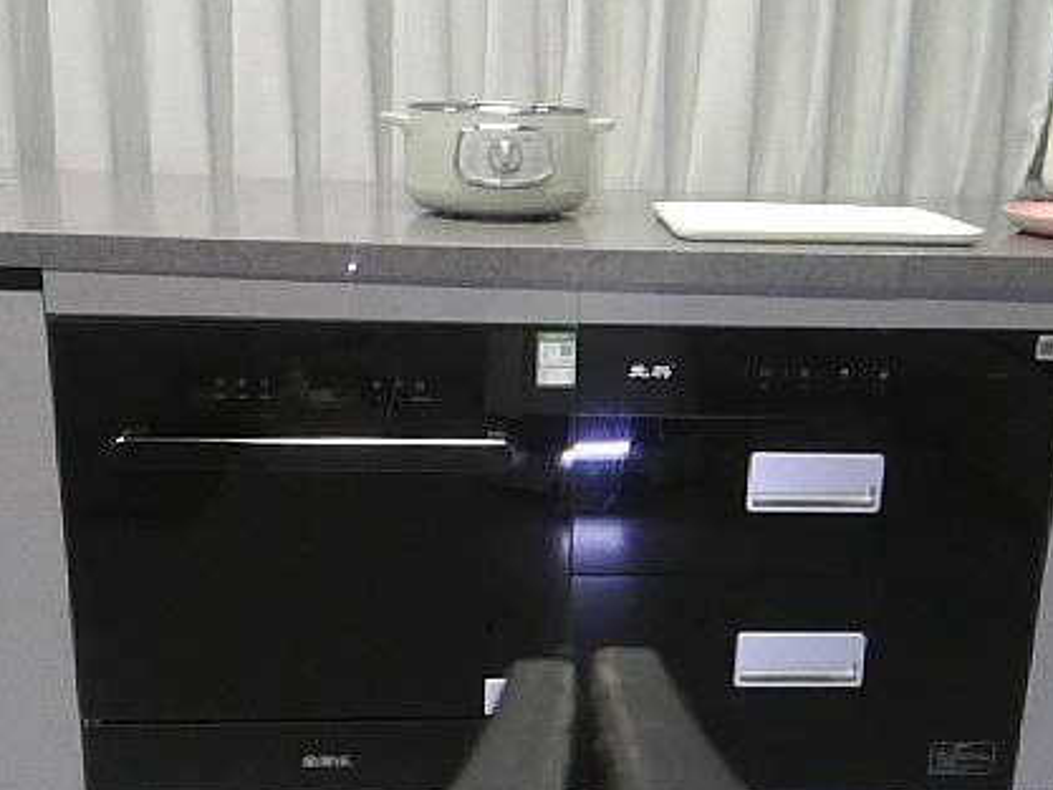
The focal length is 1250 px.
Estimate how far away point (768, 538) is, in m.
1.513
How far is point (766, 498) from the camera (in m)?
1.496
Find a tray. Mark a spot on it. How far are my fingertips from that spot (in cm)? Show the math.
Where the fingertips would meet: at (573, 736), depth: about 12.0 cm
Tray: at (819, 220), depth: about 159.8 cm
Forward = object depth - fingertip depth = 159.8 - 12.0 = 147.8 cm
Right of the fingertips: about 31.7 cm
Down from the fingertips: about -29.2 cm
Total distance = sqrt(forward^2 + right^2 + down^2) = sqrt(147.8^2 + 31.7^2 + (-29.2)^2) = 154.0 cm
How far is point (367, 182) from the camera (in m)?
1.911
